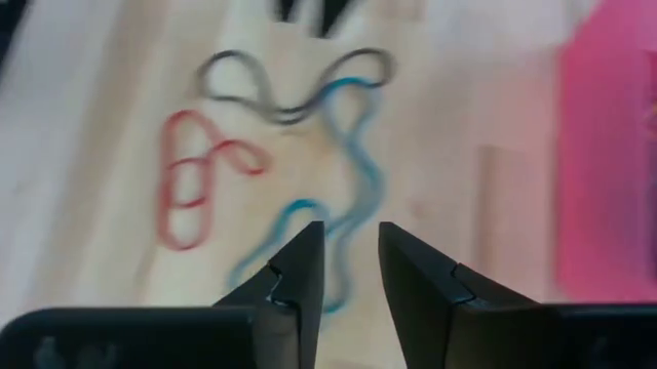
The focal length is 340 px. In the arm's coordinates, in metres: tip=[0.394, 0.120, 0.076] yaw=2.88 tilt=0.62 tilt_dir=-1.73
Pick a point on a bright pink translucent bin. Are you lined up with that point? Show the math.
Bright pink translucent bin: pixel (606, 255)
Where the gripper would land, going straight down: (356, 252)
Error right in the image ≈ 0.109 m
Error up in the image ≈ -0.004 m
Image right, in the arm's axes = (cos(yaw), sin(yaw)) = (cos(2.88), sin(2.88)) = (-0.966, 0.259)
Image up, in the arm's axes = (-sin(yaw), cos(yaw)) = (-0.259, -0.966)
Move = error right * image right + error up * image up = 0.109 * (-0.966, 0.259) + (-0.004) * (-0.259, -0.966) = (-0.104, 0.032) m
New position = tip + move = (0.394, 0.120) + (-0.104, 0.032) = (0.290, 0.152) m
Distance to move = sqrt((-0.104)^2 + 0.032^2) = 0.109 m
Lined up (within 0.02 m)? 0.109 >= 0.02, so no
